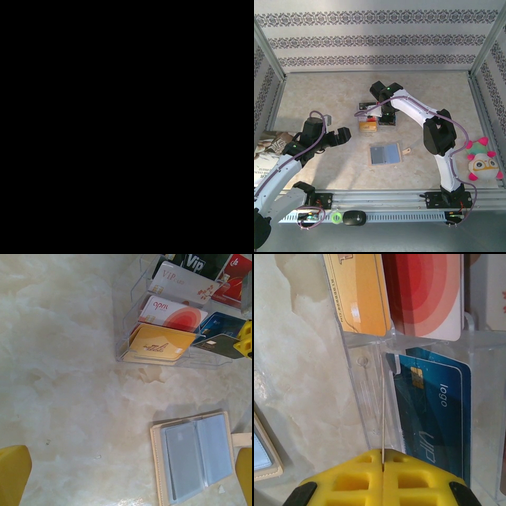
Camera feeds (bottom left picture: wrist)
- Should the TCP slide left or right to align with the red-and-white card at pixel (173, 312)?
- Looks like right.
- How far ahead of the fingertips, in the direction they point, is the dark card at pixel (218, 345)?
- About 20.5 centimetres along the axis.
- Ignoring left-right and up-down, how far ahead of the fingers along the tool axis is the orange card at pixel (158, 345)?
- Something like 18.0 centimetres.
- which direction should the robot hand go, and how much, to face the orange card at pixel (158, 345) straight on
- Correction is 3.1 centimetres to the right and 0.1 centimetres up.
